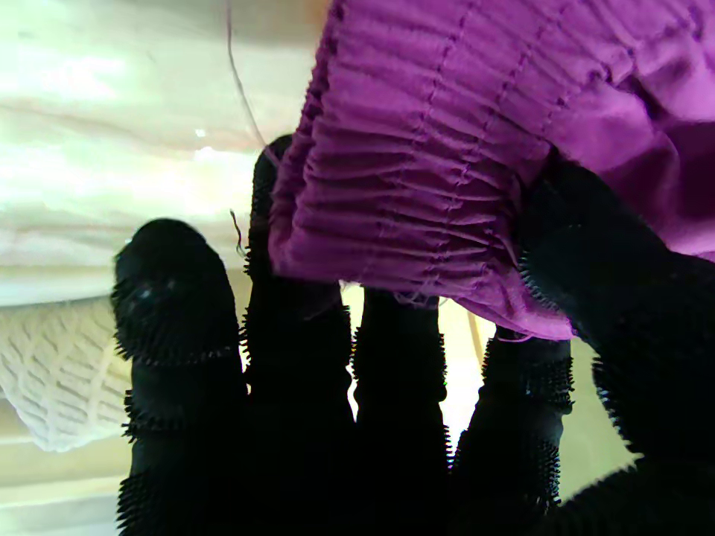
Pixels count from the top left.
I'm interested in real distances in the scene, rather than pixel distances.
Question: What distance is there between pixel column 287, row 56 and pixel column 192, row 98?
Answer: 3.9 centimeters

Question: What distance is there between pixel column 243, row 113 and pixel column 4, row 310?
Answer: 49.6 centimeters

Question: What distance is there between pixel column 124, row 53 and pixel column 83, row 190?
Answer: 13.4 centimeters

Question: Check whether the distance from the camera to pixel column 192, row 98 exceeds 30 centimeters. Answer yes or no.
Answer: no

Question: Is pixel column 4, row 310 nearer to the camera than pixel column 124, row 53, or the other way round?
Answer: pixel column 124, row 53

Question: Say the depth of pixel column 243, row 113.
Answer: 13.8 centimeters

Question: closer one? pixel column 100, row 325 / pixel column 83, row 190
Answer: pixel column 83, row 190

Question: depth of pixel column 287, row 56
Answer: 10.9 centimeters

